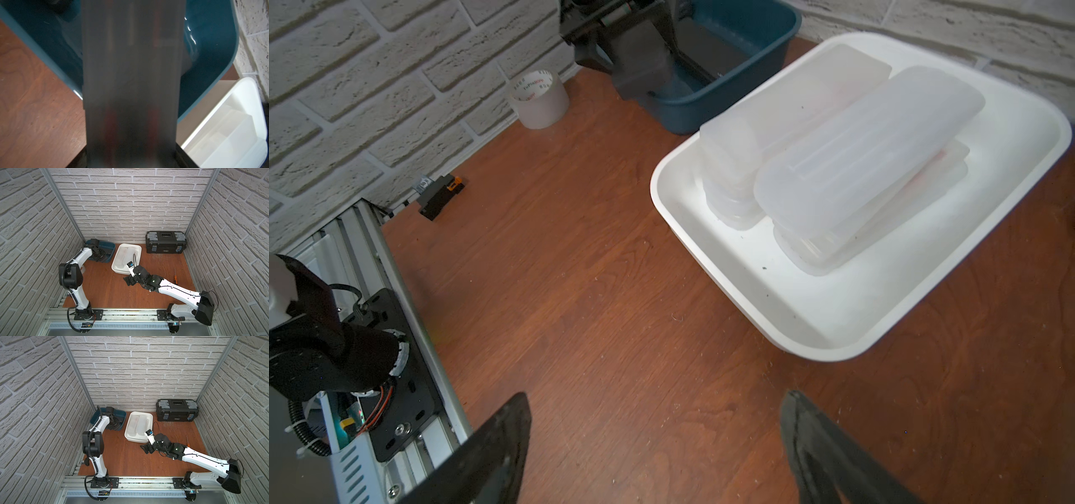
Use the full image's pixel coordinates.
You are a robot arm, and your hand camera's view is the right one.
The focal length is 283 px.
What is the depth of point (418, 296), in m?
0.381
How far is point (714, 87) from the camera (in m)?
0.366
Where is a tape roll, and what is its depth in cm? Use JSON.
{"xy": [539, 100], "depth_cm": 46.4}
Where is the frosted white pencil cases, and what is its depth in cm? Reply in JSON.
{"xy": [867, 143], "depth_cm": 25.9}
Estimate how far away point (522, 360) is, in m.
0.320
